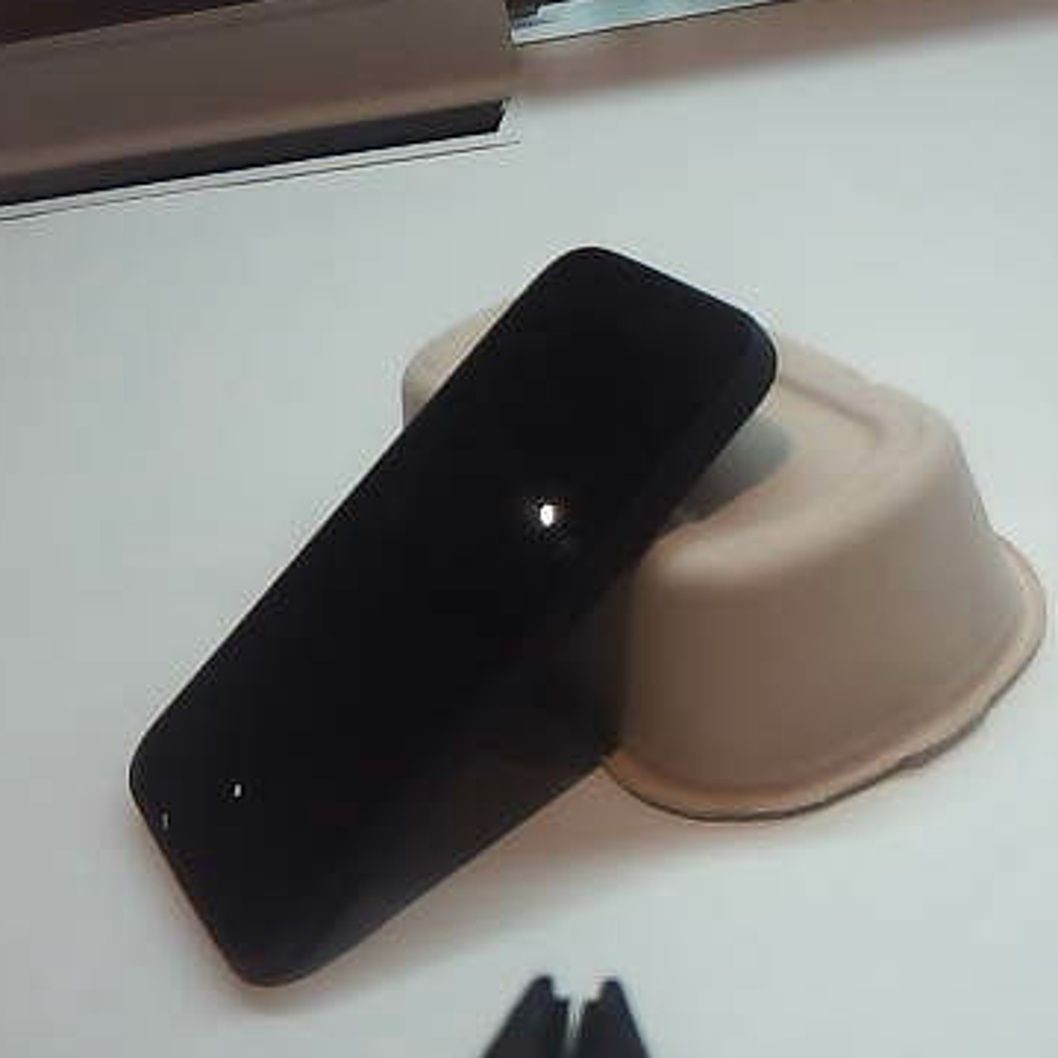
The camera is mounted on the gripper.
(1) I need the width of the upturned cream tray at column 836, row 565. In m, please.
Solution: About 0.077 m
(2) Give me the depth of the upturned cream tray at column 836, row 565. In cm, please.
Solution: About 27.1 cm
